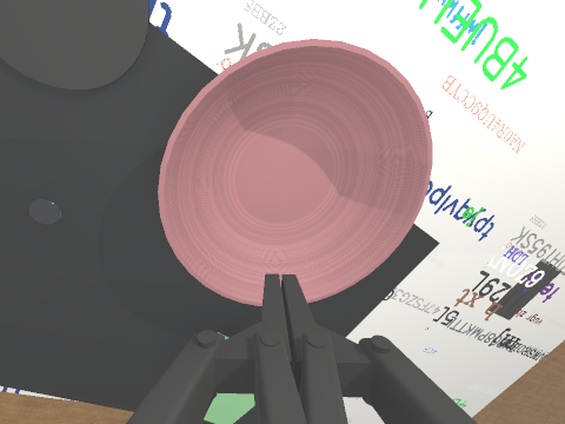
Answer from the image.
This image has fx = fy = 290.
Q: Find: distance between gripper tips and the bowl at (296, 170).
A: Close to 12.6 cm.
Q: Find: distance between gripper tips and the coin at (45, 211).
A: Close to 17.7 cm.
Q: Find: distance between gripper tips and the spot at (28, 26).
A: Close to 18.3 cm.
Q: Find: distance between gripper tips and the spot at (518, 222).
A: Close to 31.6 cm.
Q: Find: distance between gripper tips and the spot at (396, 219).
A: Close to 14.5 cm.
